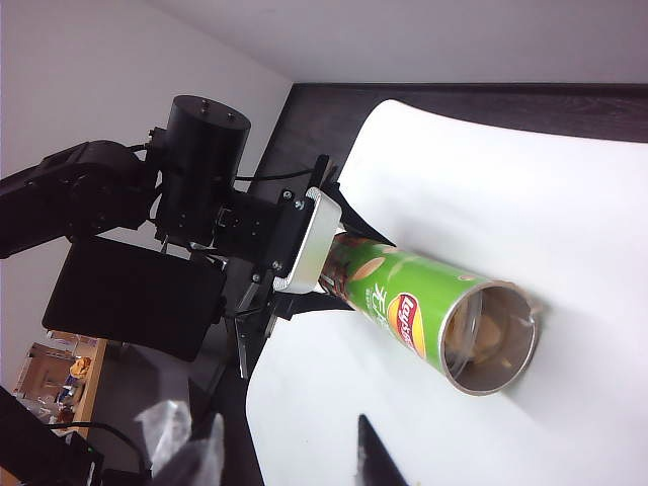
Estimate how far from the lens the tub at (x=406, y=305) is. 29.6 centimetres
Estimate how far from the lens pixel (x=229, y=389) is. 243.0 centimetres
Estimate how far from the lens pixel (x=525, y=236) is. 32.8 centimetres
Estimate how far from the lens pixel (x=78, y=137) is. 273.1 centimetres
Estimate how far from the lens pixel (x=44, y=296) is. 280.2 centimetres
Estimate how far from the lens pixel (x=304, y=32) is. 189.1 centimetres
